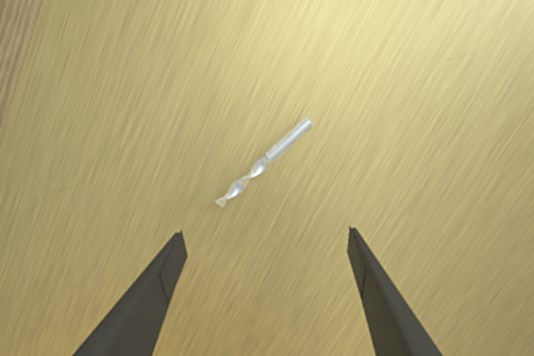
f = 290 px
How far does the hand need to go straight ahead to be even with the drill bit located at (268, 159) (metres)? 0.060
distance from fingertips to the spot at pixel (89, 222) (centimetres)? 14.0
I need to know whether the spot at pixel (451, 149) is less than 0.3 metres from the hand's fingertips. Yep
